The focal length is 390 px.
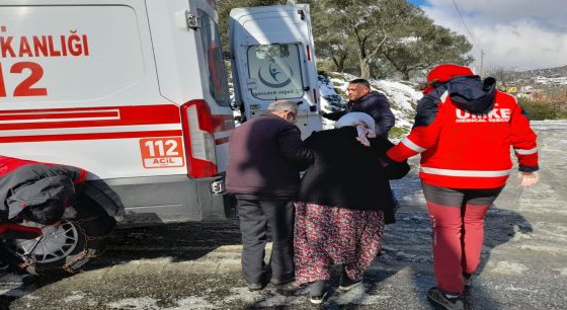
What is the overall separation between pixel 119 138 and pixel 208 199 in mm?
795

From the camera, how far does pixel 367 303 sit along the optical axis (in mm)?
2774

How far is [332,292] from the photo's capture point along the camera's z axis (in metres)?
2.94

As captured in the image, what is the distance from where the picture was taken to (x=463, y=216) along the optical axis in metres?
2.69

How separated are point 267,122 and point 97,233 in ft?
5.56

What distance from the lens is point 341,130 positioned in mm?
2657

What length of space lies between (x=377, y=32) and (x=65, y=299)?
72.4 ft

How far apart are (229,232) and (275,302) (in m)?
1.49

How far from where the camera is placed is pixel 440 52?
26662 millimetres

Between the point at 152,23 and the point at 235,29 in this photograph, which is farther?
the point at 235,29

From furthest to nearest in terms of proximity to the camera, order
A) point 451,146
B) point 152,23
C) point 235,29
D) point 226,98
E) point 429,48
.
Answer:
1. point 429,48
2. point 235,29
3. point 226,98
4. point 152,23
5. point 451,146

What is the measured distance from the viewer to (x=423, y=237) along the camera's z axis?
3928 mm

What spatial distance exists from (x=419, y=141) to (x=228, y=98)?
6.58ft

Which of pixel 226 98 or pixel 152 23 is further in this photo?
pixel 226 98

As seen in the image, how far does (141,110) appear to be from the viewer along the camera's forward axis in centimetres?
292

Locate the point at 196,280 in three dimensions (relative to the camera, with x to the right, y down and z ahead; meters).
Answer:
(-0.69, 1.00, 3.18)

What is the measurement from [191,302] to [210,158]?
1058mm

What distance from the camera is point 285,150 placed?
2758 mm

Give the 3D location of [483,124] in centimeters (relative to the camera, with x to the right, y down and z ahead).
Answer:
(121, -19, 238)

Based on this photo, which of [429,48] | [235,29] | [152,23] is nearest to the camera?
[152,23]

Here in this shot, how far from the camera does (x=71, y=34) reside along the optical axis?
2833mm

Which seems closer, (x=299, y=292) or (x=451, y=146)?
(x=451, y=146)

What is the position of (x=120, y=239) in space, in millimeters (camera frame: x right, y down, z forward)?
(-1657, 862, 4054)
